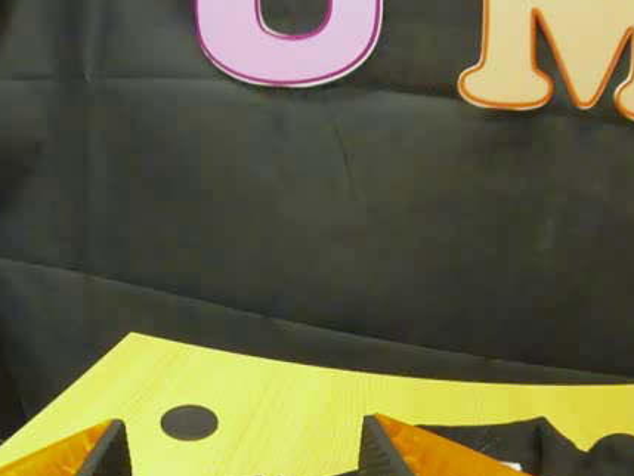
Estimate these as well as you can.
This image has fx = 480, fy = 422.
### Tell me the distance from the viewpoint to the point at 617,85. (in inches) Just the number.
17.2

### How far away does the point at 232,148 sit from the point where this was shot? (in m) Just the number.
0.578

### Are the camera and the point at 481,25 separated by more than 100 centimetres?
Nope

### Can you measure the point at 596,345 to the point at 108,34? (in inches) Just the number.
33.1

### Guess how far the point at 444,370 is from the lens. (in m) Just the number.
0.588

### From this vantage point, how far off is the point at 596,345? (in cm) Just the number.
53.9

